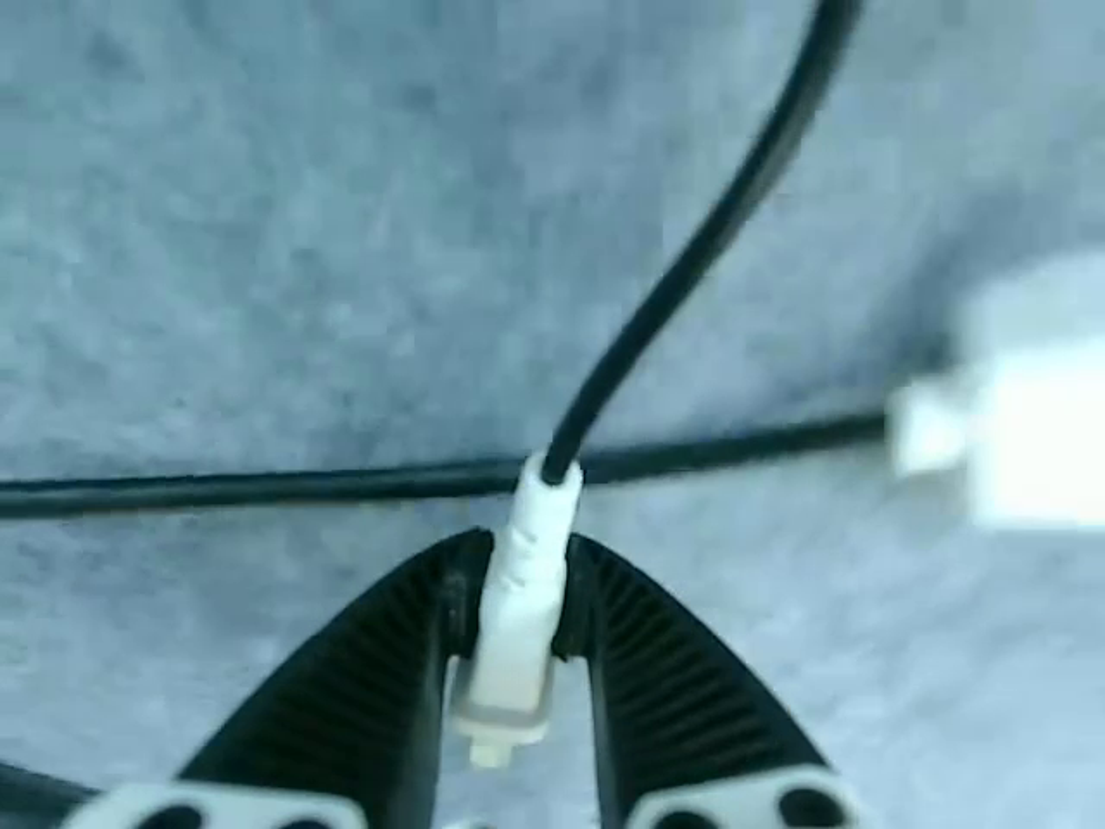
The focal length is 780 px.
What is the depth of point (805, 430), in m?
0.12
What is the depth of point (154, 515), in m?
0.13
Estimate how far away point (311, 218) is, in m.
0.10
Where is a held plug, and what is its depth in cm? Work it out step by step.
Pixel: (511, 608)
Edges: (481, 604), (559, 617)
Apparent size = √((559 - 481)² + (617 - 604)²) = 79 px
Physical size ≈ 1.2 cm
Distance = focal length · physical size / apparent size = 780 · 1.2 / 79 = 11.8 cm
